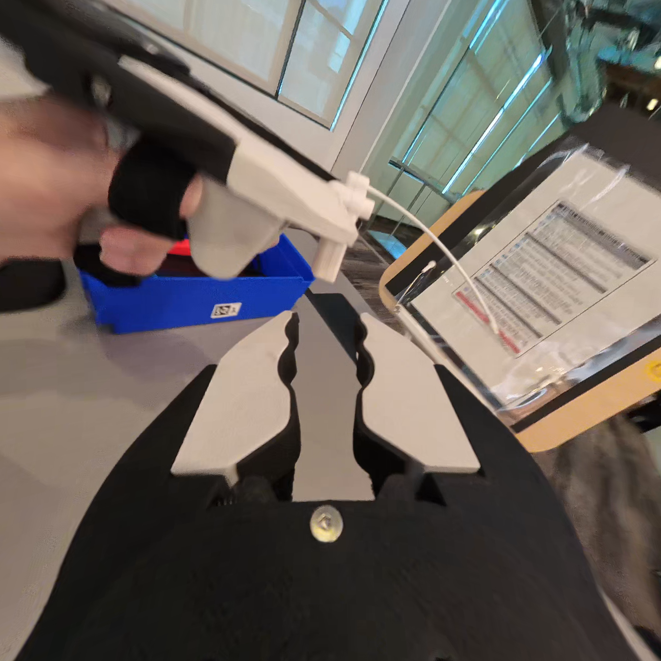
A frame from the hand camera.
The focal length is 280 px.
[request] Give me the range from the camera to the surface at <623, 482>. Answer in centimeters.
[reply] 233 cm
[request] the surface at <243, 17> further than 93 cm from cam
[reply] yep
[request] Depth to the surface at <604, 62>, please. Answer in centimeters.
[reply] 342 cm
